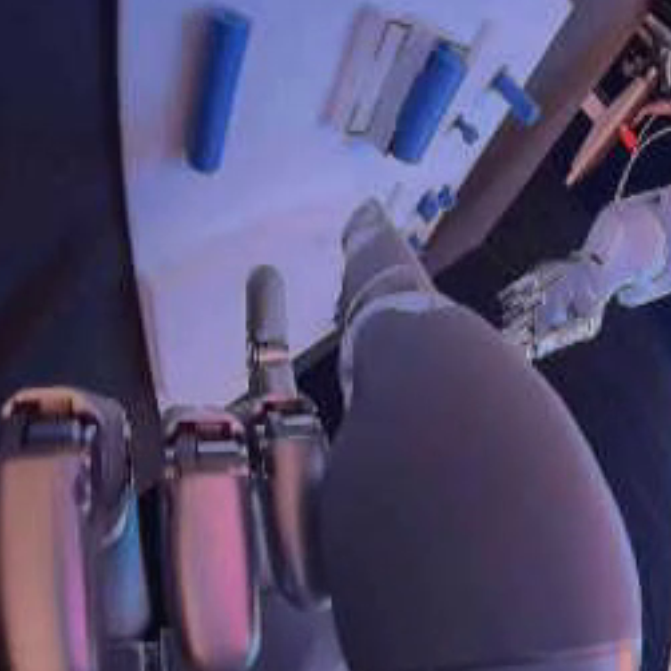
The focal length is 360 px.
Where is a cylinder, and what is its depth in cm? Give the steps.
Location: (429, 100)
Edge pixels: (397, 159), (456, 48)
Size in the image = √((456 - 397)² + (159 - 48)²) = 126 px
True size ≈ 6.5 cm
Distance from the camera = focal length · true size / size in the image = 360 · 6.5 / 126 = 18.6 cm
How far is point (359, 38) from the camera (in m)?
0.149
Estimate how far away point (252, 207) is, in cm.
18.9
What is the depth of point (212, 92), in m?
0.106
